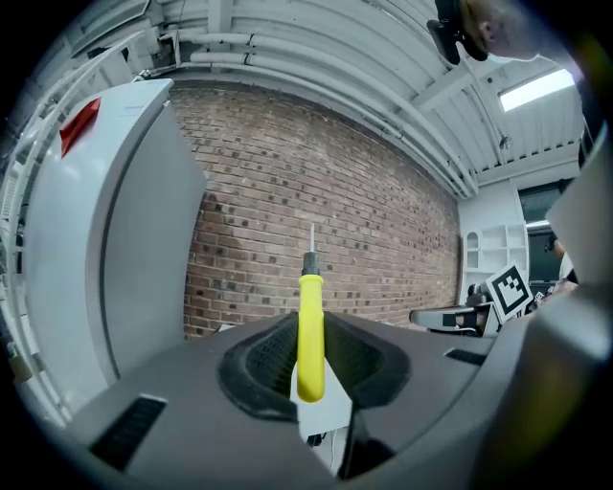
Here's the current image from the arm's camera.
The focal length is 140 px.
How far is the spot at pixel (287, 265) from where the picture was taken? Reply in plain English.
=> Somewhere near 80 cm.
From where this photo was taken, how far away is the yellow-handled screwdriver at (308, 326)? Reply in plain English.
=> About 9 cm.
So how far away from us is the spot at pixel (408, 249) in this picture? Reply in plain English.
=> I'd say 116 cm.
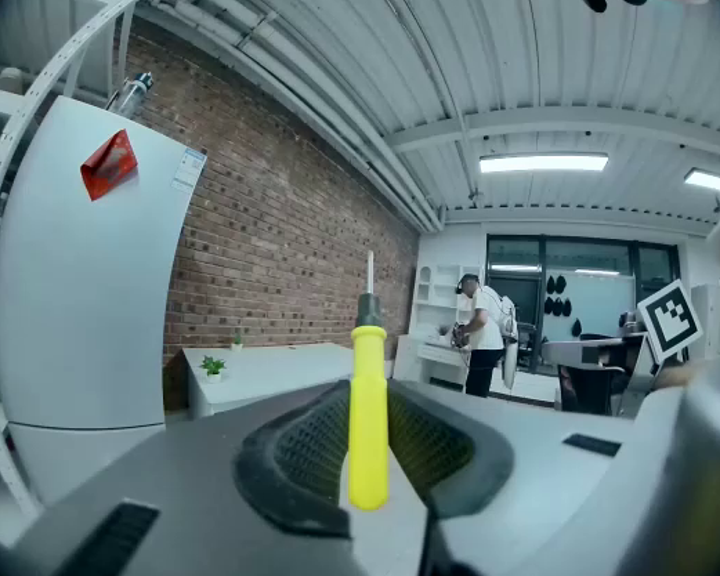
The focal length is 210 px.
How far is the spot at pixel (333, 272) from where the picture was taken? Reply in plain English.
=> Somewhere near 186 cm.
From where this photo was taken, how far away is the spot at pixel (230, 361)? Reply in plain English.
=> About 95 cm.
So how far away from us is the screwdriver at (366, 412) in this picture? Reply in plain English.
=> I'd say 9 cm.
